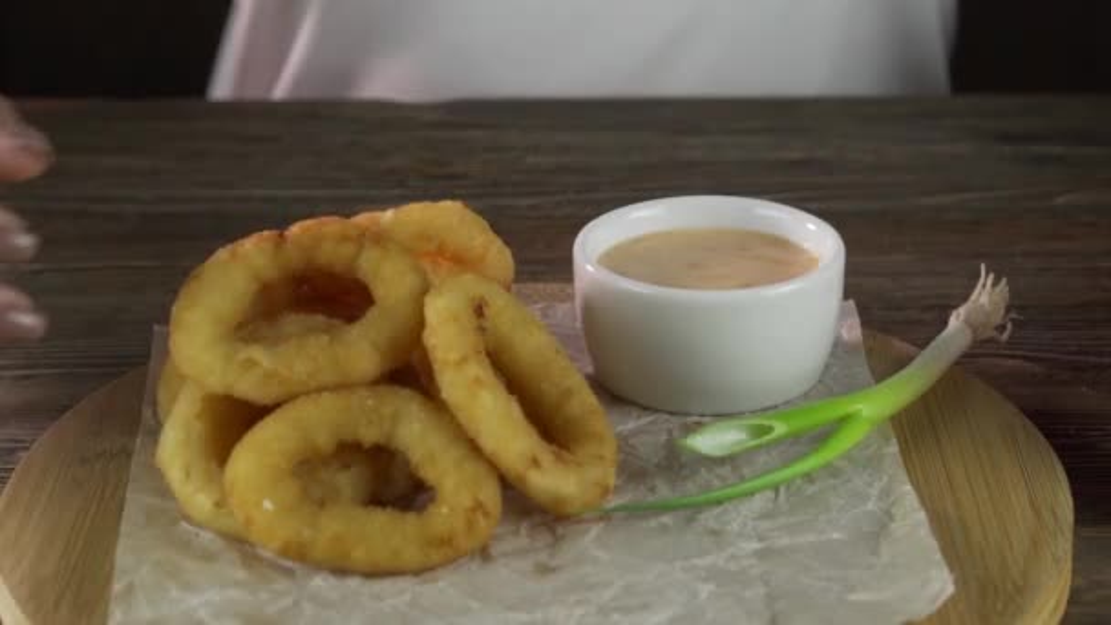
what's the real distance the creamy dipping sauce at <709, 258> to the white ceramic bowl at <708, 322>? 4.4 cm
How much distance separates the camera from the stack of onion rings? 64.9 cm
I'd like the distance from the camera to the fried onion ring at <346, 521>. 62.2 cm
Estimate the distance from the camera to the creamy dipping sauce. 74.2 cm
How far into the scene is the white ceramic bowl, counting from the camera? 70.3 cm
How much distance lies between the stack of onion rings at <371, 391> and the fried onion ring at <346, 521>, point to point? 4.3 cm
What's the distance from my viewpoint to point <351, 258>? 67.7 cm
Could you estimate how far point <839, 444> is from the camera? 67.8 cm
